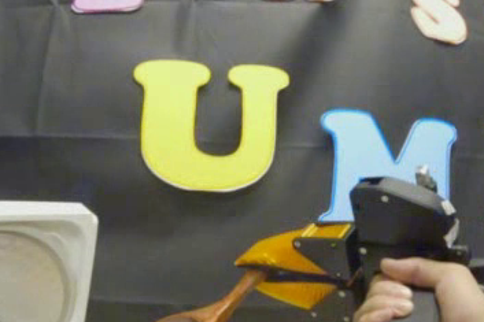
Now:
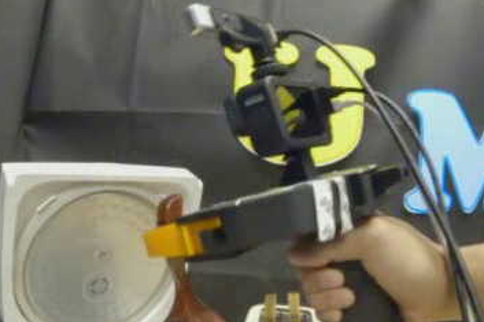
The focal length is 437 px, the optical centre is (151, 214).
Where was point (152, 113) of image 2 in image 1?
[58, 137]
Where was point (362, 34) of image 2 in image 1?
[277, 54]
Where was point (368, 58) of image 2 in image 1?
[281, 78]
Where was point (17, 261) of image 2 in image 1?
out of view
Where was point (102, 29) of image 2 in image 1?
[10, 49]
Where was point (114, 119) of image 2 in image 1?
[19, 144]
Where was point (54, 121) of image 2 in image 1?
out of view
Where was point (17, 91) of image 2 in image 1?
out of view
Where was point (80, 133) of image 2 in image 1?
out of view
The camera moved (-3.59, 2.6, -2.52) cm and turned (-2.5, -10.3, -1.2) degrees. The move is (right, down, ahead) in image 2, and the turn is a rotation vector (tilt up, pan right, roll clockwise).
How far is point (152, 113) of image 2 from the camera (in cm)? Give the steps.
Match in image 1: (58, 137)
Lens distortion: too large to triangulate
Estimated depth ≈ 103.9 cm
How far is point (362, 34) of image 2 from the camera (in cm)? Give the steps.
Match in image 1: (277, 54)
Lens distortion: too large to triangulate
Estimated depth ≈ 90.1 cm
